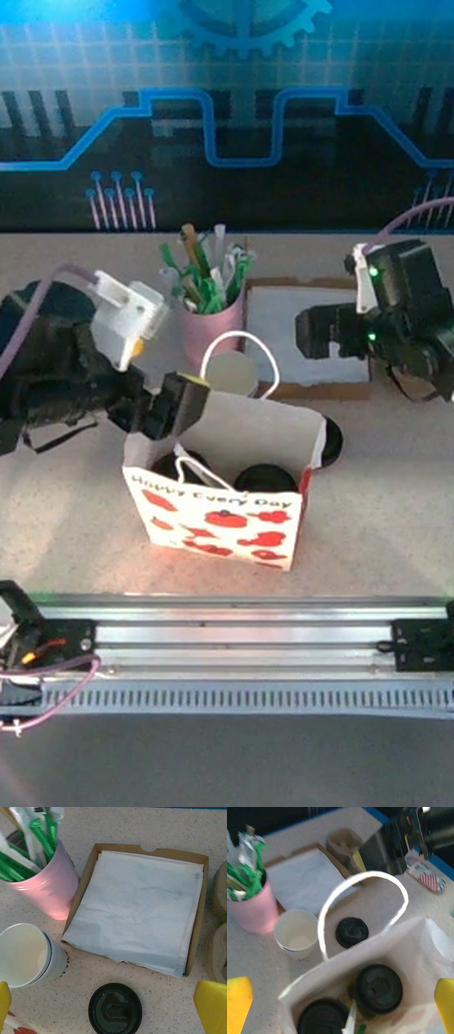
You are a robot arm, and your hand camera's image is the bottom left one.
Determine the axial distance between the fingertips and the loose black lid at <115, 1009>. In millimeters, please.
The forward offset of the loose black lid at <115, 1009> from the gripper's fingertips along the gripper's pointing direction is 134 mm.
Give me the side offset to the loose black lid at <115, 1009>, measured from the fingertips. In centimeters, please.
With respect to the gripper tips, the lateral displacement of the loose black lid at <115, 1009> is 2.4 cm to the right.
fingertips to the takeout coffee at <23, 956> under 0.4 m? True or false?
True
